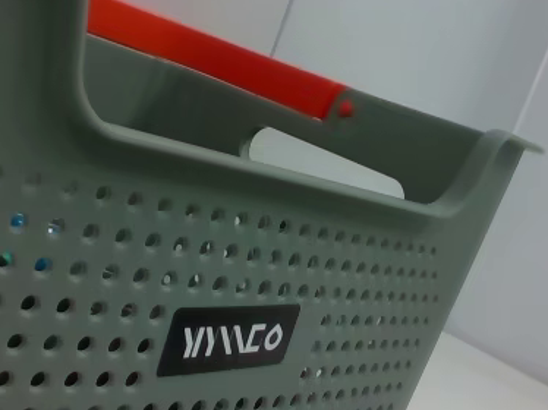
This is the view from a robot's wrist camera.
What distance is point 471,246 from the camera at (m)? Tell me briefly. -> From the viewpoint of this photo, point 471,246 is 0.38 m away.
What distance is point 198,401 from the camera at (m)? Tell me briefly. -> From the viewpoint of this photo, point 198,401 is 0.27 m away.
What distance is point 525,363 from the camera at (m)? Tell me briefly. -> From the viewpoint of this photo, point 525,363 is 0.90 m away.
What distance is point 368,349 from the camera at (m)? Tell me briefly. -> From the viewpoint of this photo, point 368,349 is 0.34 m away.
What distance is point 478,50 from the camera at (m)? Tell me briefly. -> From the viewpoint of this photo, point 478,50 is 0.81 m away.
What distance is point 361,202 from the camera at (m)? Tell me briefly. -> From the viewpoint of this photo, point 361,202 is 0.29 m away.
